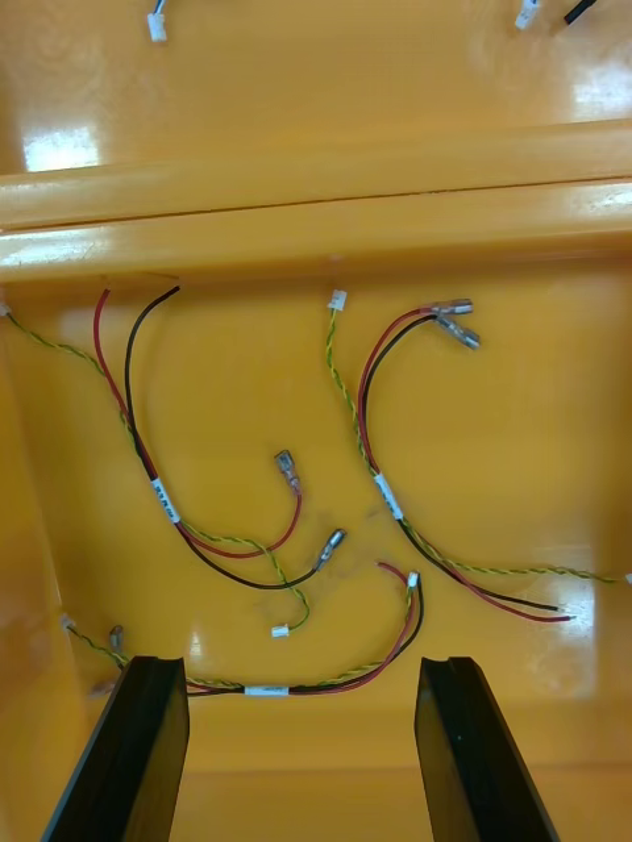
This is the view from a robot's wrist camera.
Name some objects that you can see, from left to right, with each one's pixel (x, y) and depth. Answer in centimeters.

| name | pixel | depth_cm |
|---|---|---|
| wire harness | [156, 20] | 19.2 |
| wire harness | [199, 541] | 24.9 |
| yellow plastic bin | [261, 162] | 15.0 |
| wire harness | [356, 678] | 26.7 |
| wire harness | [440, 313] | 21.9 |

